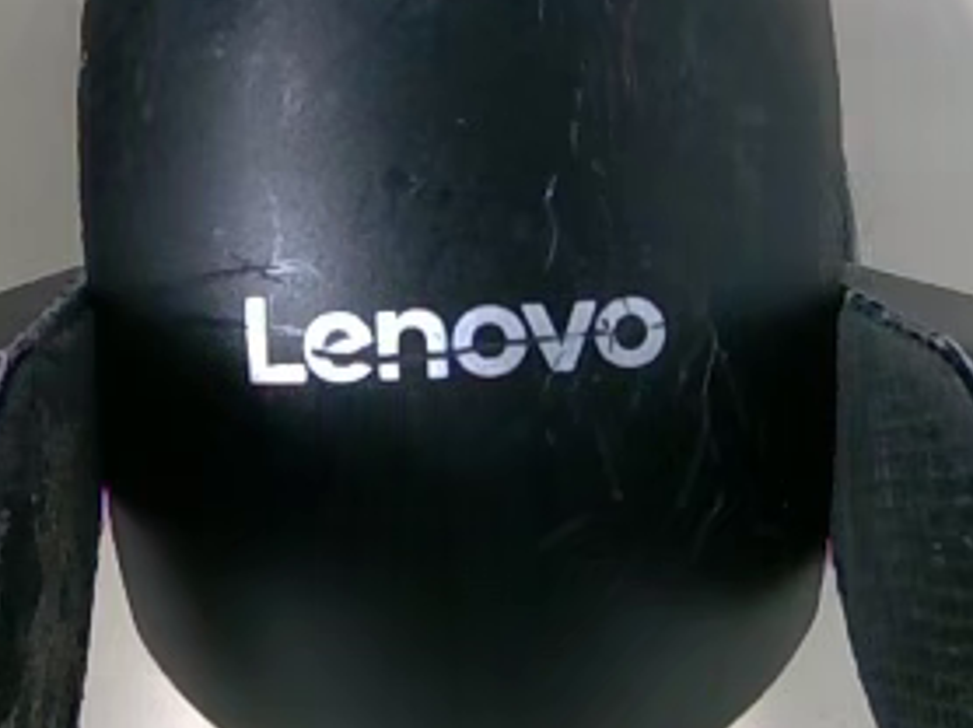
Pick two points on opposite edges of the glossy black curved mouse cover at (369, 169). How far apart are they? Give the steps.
Actual size ≈ 5.1 cm
Edges: (86, 182), (838, 149)
Size in pixels = √((838 - 86)² + (182 - 149)²) = 753 px
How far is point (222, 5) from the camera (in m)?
0.091
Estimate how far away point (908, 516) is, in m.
0.079
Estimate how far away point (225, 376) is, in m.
0.085
